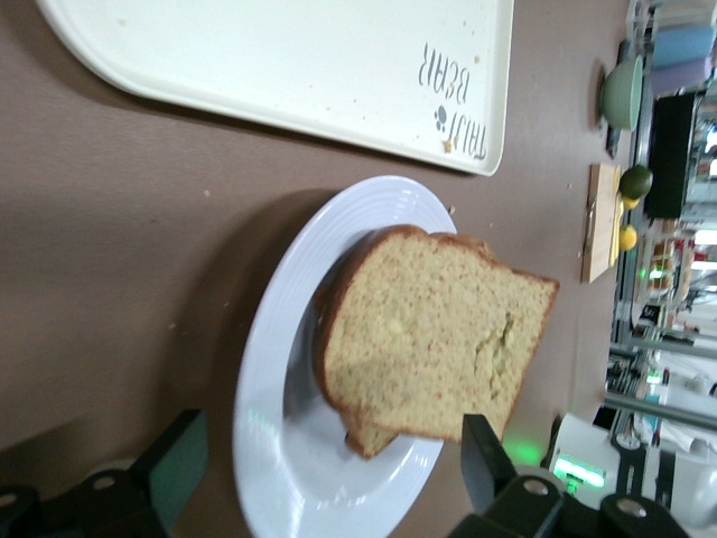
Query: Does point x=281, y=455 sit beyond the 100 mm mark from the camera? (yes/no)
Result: yes
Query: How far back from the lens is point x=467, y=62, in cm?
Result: 36.2
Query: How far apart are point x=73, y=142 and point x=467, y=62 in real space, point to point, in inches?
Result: 12.4
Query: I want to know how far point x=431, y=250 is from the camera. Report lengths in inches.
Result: 8.9
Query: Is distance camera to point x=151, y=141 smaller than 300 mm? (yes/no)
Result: yes
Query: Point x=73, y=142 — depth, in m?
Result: 0.143
